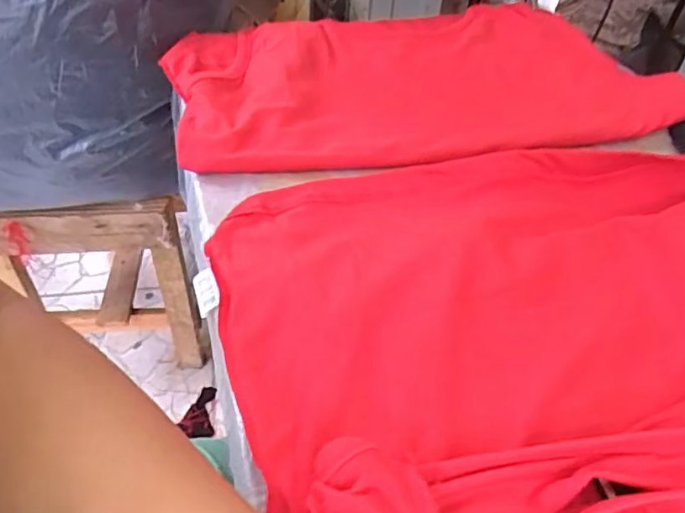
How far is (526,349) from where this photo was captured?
352 millimetres

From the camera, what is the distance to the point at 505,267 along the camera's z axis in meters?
0.387

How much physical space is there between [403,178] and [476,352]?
18.0 centimetres

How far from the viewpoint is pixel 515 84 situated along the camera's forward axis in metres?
0.607

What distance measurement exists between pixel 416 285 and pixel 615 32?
1.260 m

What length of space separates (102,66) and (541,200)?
469mm

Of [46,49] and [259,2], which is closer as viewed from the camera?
[46,49]

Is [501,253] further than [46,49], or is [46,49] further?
[46,49]

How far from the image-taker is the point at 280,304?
36.0 centimetres

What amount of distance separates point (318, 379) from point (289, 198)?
172mm

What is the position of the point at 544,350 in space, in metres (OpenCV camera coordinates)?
(0.124, 0.058, 0.354)

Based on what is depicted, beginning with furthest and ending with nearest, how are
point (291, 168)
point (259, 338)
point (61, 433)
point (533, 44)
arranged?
point (533, 44) > point (291, 168) > point (259, 338) > point (61, 433)

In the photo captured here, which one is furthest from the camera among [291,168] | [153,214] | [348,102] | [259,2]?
[259,2]

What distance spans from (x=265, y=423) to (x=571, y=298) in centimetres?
21.5

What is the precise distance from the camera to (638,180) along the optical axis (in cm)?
45.2

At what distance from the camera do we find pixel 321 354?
33.2 centimetres

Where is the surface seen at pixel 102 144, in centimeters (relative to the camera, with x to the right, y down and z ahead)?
(-27.5, -12.8, 66.0)

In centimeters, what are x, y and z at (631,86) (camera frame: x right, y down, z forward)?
(30.4, -17.9, 60.1)

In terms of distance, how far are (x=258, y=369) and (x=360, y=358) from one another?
0.197ft

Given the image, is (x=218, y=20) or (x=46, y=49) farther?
(x=218, y=20)

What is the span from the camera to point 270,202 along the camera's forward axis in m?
0.443

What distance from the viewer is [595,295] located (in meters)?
0.385

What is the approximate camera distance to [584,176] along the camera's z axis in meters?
0.464
